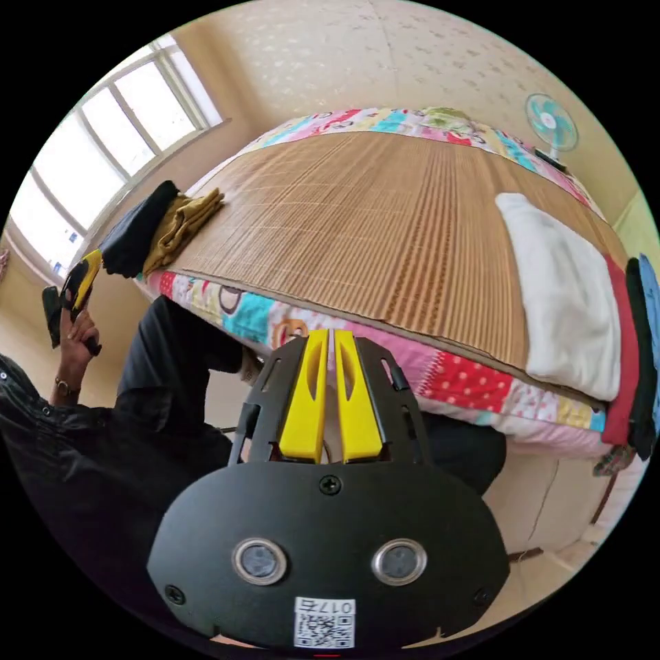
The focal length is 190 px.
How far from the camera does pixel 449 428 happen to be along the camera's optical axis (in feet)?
0.593

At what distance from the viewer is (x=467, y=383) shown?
16.9 cm

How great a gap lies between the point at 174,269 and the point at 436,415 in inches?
23.98

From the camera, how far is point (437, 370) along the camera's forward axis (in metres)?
0.179

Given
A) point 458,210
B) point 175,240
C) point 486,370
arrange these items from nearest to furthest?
point 486,370
point 458,210
point 175,240

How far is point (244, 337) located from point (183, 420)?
9.48 inches

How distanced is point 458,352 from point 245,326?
0.927 ft

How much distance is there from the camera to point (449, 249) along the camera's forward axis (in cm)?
22.1

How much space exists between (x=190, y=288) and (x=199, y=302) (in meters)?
0.052

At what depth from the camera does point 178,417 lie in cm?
30.2

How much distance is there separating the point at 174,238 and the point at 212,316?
0.325 metres

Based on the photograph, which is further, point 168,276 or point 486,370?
point 168,276

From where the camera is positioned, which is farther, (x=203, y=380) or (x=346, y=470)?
(x=203, y=380)

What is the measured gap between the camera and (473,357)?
172 mm

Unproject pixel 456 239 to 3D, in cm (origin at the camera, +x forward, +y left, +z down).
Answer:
(22.6, -18.4, -14.3)

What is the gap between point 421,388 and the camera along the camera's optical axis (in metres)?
0.183

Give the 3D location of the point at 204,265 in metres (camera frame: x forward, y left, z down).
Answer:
(0.339, 0.263, -0.153)

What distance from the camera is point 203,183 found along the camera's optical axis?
26.43 inches

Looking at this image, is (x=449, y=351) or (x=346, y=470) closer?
(x=346, y=470)

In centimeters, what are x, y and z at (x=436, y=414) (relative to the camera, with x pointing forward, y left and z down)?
(19.2, -12.2, 8.7)

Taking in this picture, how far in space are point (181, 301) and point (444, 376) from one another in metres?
0.504

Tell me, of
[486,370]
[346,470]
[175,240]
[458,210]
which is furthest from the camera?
[175,240]

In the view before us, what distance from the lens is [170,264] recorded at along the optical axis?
39.6cm
